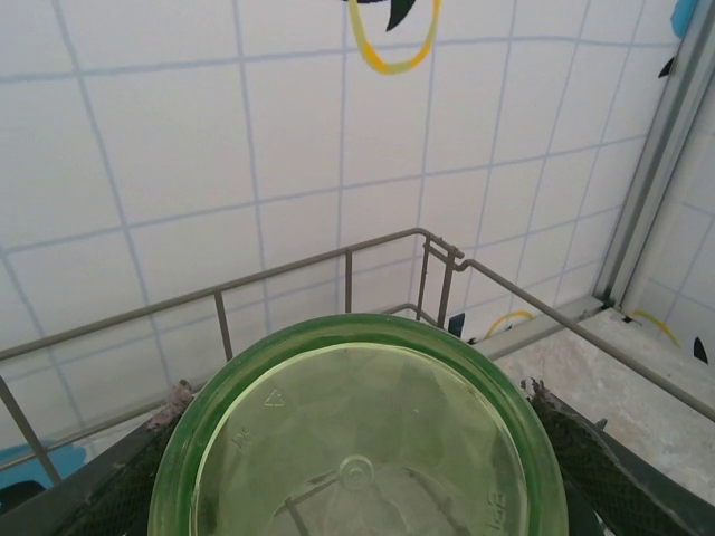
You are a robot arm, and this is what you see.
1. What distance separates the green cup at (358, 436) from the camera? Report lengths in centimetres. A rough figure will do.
9 cm.
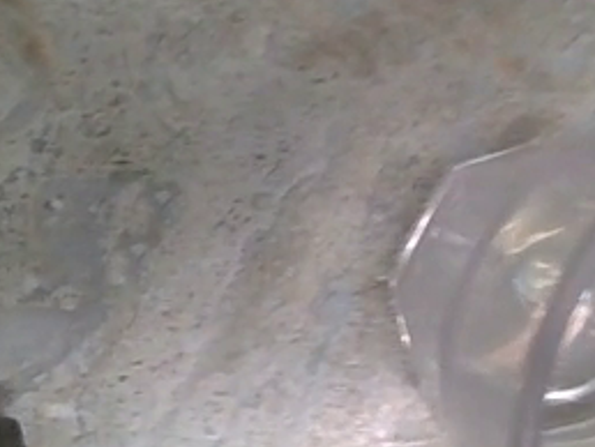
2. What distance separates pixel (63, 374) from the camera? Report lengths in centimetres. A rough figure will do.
18 cm.
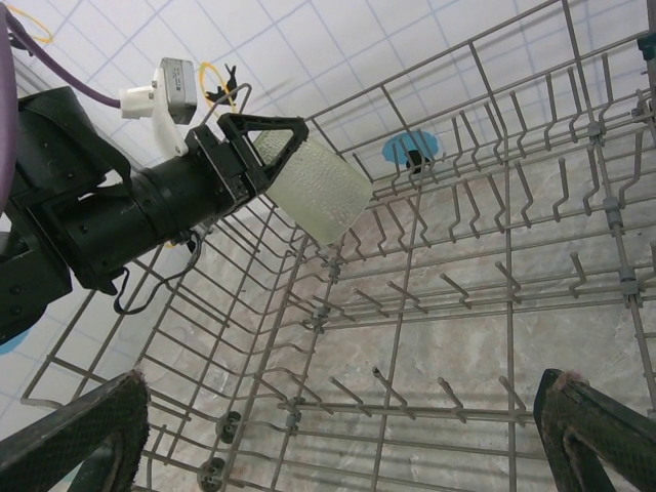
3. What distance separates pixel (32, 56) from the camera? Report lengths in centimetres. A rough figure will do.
68 cm.
